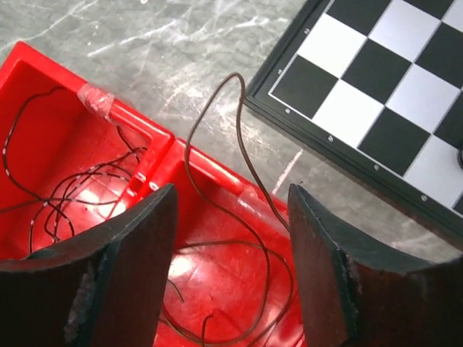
**Question:** Do you need to move left to be aligned with the red plastic bin seen at (x=59, y=139)?
Options: No | Yes
**Answer:** Yes

